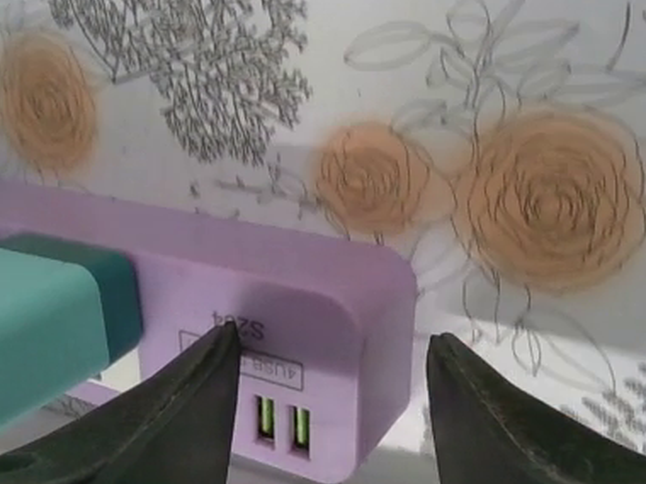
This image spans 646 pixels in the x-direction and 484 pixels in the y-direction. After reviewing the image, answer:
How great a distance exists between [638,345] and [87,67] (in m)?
0.159

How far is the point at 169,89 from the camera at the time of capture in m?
0.179

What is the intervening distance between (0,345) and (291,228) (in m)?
0.073

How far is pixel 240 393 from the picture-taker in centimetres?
15.5

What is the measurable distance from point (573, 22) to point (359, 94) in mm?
48

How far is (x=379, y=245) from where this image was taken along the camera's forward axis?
16.3 centimetres

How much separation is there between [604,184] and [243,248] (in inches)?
3.21

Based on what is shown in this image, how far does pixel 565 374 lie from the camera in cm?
15.0

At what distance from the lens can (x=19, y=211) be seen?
0.189 meters

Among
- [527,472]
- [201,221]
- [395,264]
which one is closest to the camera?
[527,472]

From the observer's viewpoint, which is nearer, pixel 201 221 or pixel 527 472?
pixel 527 472

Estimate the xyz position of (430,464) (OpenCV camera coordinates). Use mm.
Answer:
(28, 59, 173)

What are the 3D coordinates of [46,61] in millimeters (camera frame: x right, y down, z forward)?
(-80, -52, 196)

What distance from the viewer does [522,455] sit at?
0.077 m

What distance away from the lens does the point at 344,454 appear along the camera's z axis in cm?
14.7

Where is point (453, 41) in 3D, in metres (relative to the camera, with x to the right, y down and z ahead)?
(0.027, -0.042, 0.141)

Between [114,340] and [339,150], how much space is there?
0.227ft

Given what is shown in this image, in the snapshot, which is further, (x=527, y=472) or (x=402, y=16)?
(x=402, y=16)

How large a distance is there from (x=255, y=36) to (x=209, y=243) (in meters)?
0.051

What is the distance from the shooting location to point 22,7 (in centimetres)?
19.5

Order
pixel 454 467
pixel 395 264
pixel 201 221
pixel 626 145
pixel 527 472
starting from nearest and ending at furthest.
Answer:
pixel 527 472 → pixel 454 467 → pixel 626 145 → pixel 395 264 → pixel 201 221

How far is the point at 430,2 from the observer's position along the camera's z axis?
0.141 meters

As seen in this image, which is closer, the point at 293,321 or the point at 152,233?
the point at 293,321
